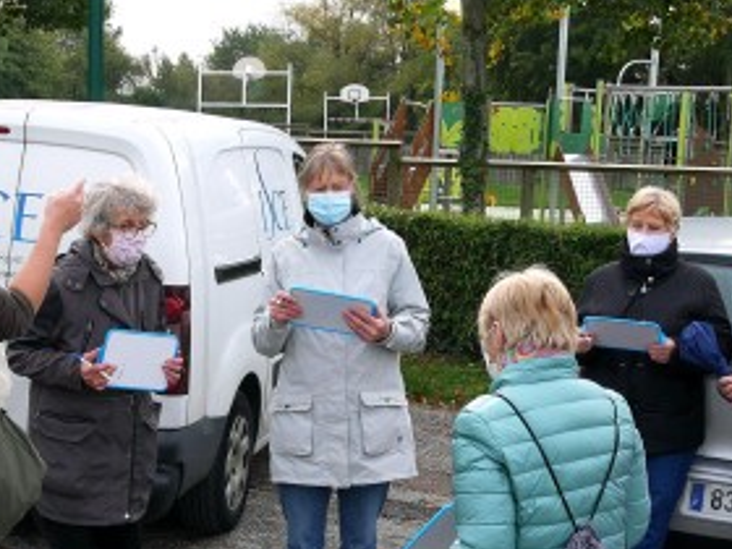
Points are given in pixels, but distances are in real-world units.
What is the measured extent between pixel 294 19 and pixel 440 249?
230 ft

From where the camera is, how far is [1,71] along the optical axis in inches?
2631

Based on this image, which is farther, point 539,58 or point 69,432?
point 539,58

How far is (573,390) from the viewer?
340 cm

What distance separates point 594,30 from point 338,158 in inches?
1807

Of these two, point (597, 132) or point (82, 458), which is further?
point (597, 132)

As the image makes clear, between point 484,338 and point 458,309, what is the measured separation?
7664mm

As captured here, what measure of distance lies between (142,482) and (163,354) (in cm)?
51

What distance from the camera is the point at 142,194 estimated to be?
193 inches

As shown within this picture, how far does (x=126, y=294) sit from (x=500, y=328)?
1.94m

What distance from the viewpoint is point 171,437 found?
5861mm

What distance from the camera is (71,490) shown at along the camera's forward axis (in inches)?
192

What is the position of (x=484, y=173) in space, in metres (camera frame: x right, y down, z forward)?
(1.03, -0.87, 13.26)

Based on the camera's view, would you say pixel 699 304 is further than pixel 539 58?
No

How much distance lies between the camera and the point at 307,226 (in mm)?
5113

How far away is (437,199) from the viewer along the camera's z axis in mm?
15795

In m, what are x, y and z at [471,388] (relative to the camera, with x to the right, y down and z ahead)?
(0.71, 0.77, 10.05)

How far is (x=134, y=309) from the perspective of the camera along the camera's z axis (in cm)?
501

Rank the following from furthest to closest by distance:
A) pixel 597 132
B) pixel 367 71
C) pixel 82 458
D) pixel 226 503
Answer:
pixel 367 71
pixel 597 132
pixel 226 503
pixel 82 458

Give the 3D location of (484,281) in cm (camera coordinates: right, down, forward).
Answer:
(87, 6, 1104)

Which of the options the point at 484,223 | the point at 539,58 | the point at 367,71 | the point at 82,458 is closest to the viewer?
the point at 82,458

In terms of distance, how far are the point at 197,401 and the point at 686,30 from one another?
8720mm

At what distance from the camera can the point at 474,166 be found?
12860 mm
